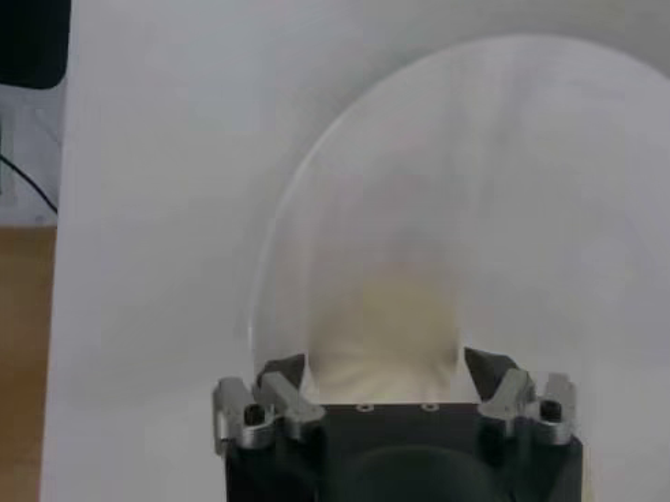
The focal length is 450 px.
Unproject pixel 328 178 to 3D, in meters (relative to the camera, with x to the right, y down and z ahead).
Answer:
(-0.003, -0.037, 0.229)

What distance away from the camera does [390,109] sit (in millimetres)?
228

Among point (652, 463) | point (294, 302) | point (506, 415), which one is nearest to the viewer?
point (506, 415)

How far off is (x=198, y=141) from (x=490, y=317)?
186mm

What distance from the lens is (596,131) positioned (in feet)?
0.805

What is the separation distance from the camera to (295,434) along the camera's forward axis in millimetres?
148

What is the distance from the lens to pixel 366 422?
6.00 inches

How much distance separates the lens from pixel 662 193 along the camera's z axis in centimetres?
25.1

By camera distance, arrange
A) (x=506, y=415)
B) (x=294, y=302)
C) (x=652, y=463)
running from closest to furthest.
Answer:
(x=506, y=415)
(x=294, y=302)
(x=652, y=463)

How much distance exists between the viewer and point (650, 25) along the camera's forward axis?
0.854ft

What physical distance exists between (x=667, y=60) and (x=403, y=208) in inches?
7.58

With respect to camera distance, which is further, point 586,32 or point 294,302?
point 586,32

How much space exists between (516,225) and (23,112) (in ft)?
2.505

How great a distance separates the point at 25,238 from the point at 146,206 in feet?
2.967

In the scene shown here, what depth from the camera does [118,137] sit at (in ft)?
0.787

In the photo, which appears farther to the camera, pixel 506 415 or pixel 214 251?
pixel 214 251

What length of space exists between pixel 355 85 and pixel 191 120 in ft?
0.294

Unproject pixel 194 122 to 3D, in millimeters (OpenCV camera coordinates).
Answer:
(-73, -68, 242)

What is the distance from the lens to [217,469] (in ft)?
0.800

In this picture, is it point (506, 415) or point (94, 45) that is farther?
point (94, 45)

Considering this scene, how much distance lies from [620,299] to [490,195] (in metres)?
0.103

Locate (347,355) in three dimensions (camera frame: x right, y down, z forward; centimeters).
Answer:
(0.7, 5.5, 23.8)

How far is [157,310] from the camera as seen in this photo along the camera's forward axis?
241mm
